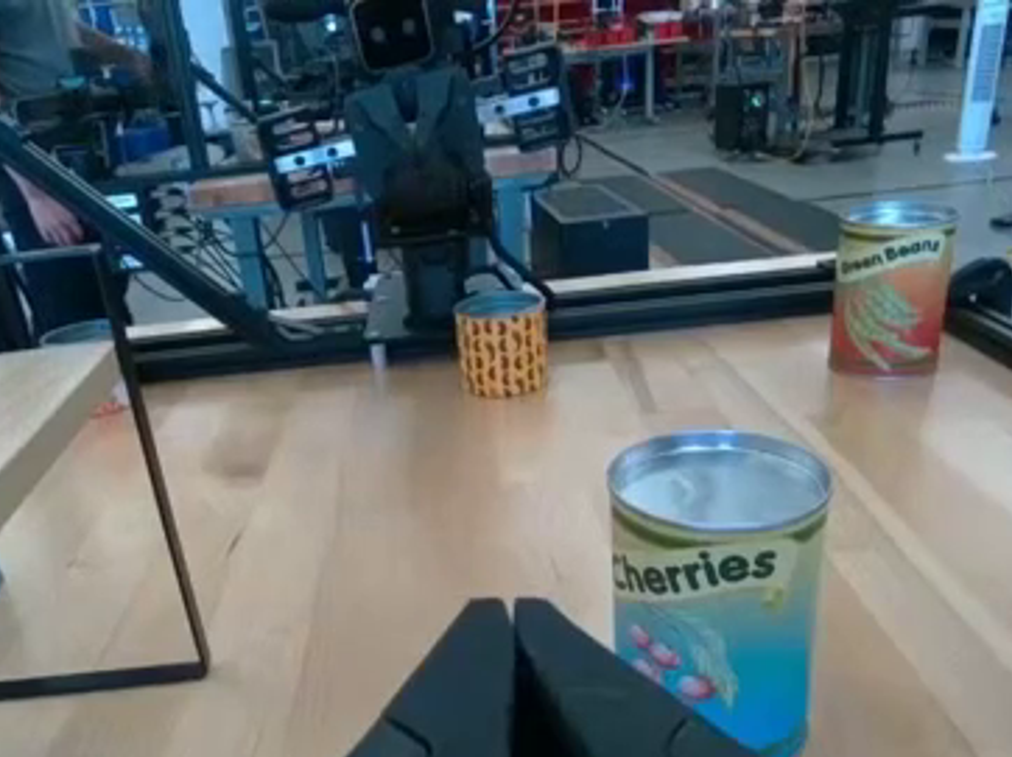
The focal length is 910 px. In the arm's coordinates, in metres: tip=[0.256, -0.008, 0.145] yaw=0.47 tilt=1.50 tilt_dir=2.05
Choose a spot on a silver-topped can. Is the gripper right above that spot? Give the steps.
Silver-topped can: pixel (719, 490)
Spot straight below the gripper: below the picture
Error right in the picture ≈ 0.075 m
Error up in the picture ≈ 0.168 m
Picture right, in the arm's axes = (cos(yaw), sin(yaw)) = (cos(0.47), sin(0.47)) = (0.892, 0.453)
Picture up, in the arm's axes = (-sin(yaw), cos(yaw)) = (-0.453, 0.892)
Move = error right × picture right + error up × picture up = 0.075 × (0.892, 0.453) + 0.168 × (-0.453, 0.892) = (-0.009, 0.184) m
Goal = tip + move = (0.256, -0.008) + (-0.009, 0.184) = (0.247, 0.176) m
Length of the move = √((-0.009)² + 0.184²) = 0.184 m
Lined up (within 0.02 m)? 0.184 ≥ 0.02, so no
